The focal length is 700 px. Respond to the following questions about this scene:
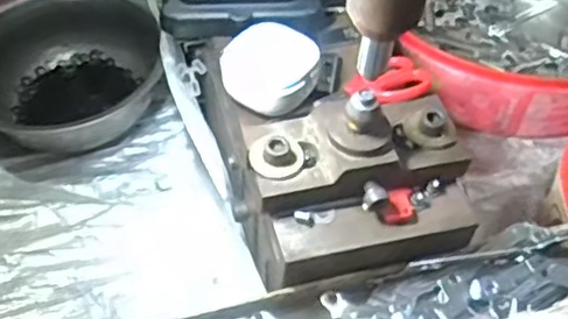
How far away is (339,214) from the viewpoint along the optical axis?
38.9 centimetres

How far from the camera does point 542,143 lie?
22.25 inches

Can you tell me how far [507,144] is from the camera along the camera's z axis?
56.9 cm

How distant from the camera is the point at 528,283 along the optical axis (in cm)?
39.9

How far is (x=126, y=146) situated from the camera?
54.7 cm

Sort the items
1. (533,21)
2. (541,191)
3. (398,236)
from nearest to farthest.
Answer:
(398,236) < (541,191) < (533,21)

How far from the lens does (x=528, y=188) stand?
0.538 meters

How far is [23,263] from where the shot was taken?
1.552 feet

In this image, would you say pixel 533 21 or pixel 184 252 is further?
pixel 533 21

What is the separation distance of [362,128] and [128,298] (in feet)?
0.651

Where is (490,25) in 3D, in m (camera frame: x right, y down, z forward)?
(0.184, -0.121, 0.651)

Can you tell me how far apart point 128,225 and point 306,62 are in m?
0.177

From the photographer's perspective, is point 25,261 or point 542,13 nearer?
point 25,261

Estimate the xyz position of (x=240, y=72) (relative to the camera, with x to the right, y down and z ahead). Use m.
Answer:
(-0.026, -0.052, 0.425)

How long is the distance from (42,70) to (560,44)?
0.446 meters

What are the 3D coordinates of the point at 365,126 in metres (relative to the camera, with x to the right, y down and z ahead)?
(0.042, -0.017, 0.373)

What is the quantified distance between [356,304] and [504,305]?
8.0 centimetres

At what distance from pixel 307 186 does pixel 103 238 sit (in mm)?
177

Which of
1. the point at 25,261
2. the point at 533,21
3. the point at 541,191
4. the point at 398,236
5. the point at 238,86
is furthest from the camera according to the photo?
the point at 533,21

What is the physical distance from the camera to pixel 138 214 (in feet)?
1.650

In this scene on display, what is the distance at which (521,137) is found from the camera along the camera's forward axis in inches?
22.52

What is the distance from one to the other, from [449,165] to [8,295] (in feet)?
0.970
